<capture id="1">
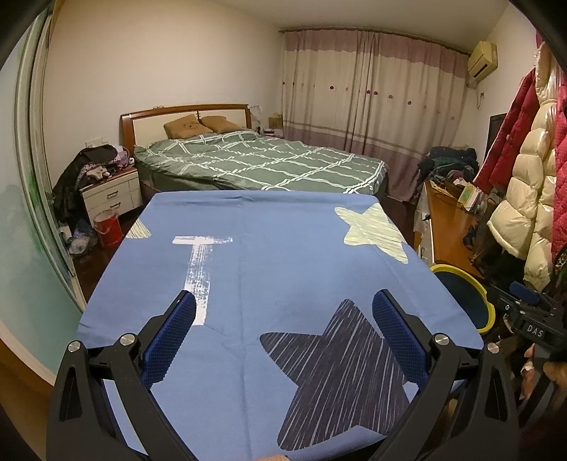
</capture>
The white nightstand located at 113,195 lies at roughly 59 inches from the camera.
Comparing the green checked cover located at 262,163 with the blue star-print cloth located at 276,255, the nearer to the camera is the blue star-print cloth.
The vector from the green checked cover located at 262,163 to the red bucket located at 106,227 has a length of 54 inches.
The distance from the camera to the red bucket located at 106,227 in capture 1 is 53 inches.
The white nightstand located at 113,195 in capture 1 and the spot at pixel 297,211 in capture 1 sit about 72 inches from each other.
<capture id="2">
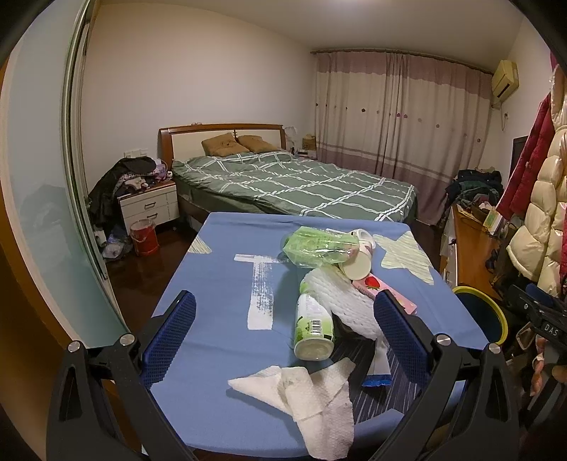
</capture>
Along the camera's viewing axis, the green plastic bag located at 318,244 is 15 inches out.
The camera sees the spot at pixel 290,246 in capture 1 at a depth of 16 inches.
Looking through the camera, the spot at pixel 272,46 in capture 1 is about 104 inches away.
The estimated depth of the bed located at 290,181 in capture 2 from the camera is 71 inches.
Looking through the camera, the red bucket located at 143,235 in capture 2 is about 62 inches away.
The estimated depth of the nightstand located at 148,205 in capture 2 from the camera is 68 inches.
